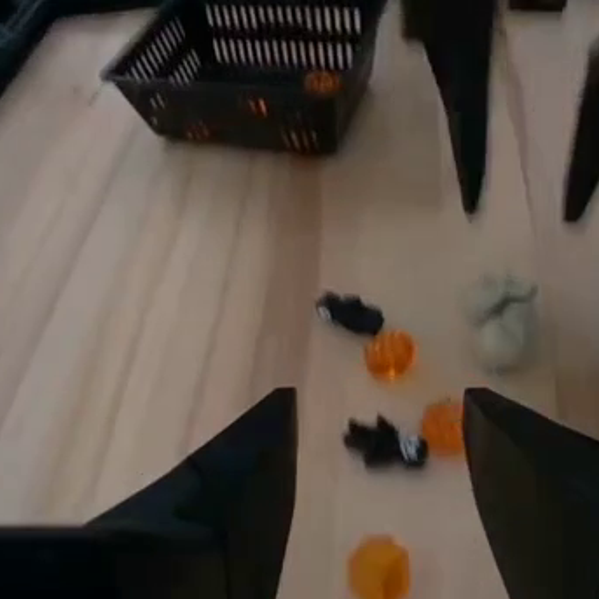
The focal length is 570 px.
Does the robot need to move its hand up or down, as its camera sees things, to point at the small orange pumpkin-shaped bead near (376, 566)? Answer in JSON.
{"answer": "down"}

How much farther forward along the approach axis is the small orange pumpkin-shaped bead near (376, 566) than the fingertips? [centimeters] A rough figure will do. Answer in JSON.
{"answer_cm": 6}

